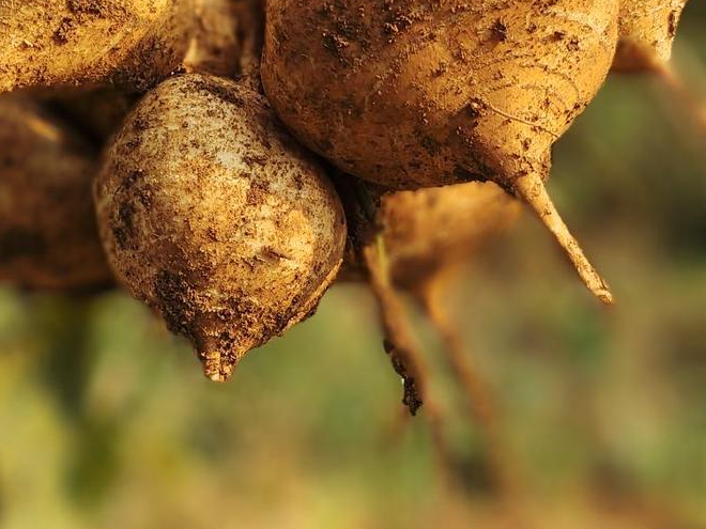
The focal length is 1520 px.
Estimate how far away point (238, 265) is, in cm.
36.5
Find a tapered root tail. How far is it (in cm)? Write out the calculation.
Pixel: (561, 233)
Opposite edges: (521, 174), (611, 304)
Apparent span = sqrt((611 - 521)^2 + (304 - 174)^2) = 158 px
Actual span: about 3.6 cm
Depth = focal length * actual span / apparent span = 1520 * 3.6 / 158 = 34.6 cm
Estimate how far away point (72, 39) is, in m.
0.36
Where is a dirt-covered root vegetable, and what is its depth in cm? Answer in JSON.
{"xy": [446, 21], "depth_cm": 34.9}
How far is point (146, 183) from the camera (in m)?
0.37
